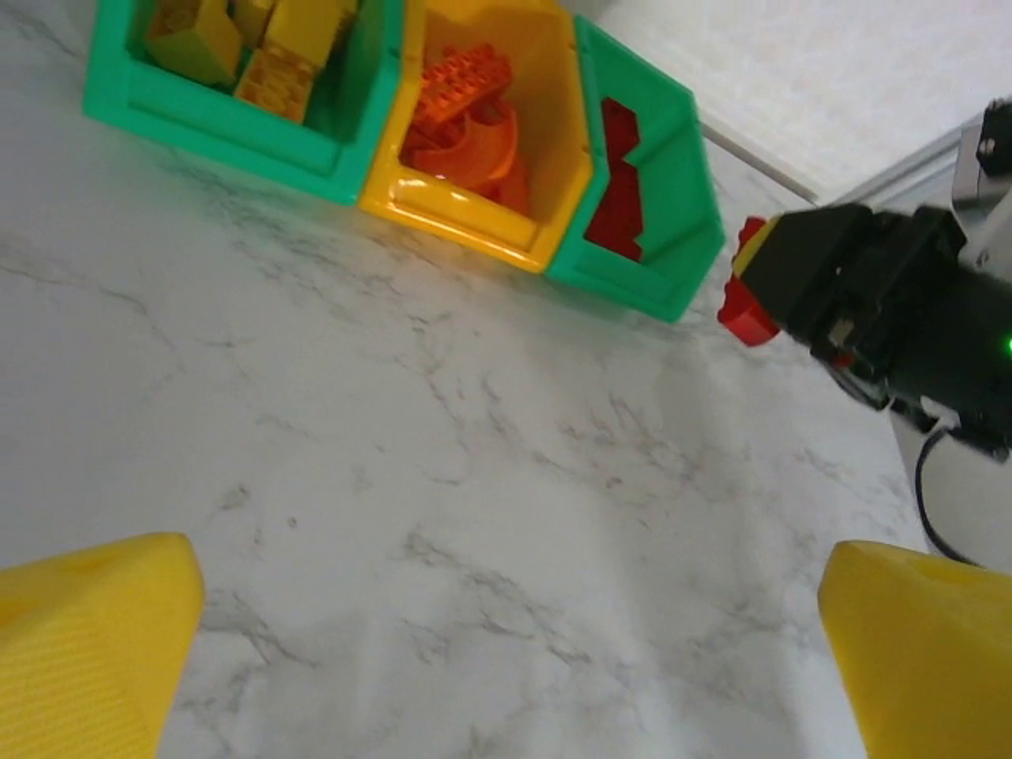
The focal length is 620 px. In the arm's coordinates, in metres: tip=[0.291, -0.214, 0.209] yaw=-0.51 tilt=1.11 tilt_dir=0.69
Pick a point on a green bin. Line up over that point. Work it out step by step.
Green bin: pixel (680, 241)
Where the gripper would land: (215, 636)
Offset right in the image ≈ 0.246 m
Offset up in the image ≈ 0.273 m
Image right, in the arm's axes = (cos(yaw), sin(yaw)) = (cos(-0.51), sin(-0.51)) = (0.873, -0.488)
Image up, in the arm's axes = (-sin(yaw), cos(yaw)) = (0.488, 0.873)
Move = offset right * image right + offset up * image up = 0.246 * (0.873, -0.488) + 0.273 * (0.488, 0.873) = (0.348, 0.118) m
Goal = tip + move = (0.291, -0.214) + (0.348, 0.118) = (0.639, -0.096) m
Length of the move = sqrt(0.348^2 + 0.118^2) = 0.367 m
Already lined up (within 0.02 m)? 0.367 >= 0.02, so no
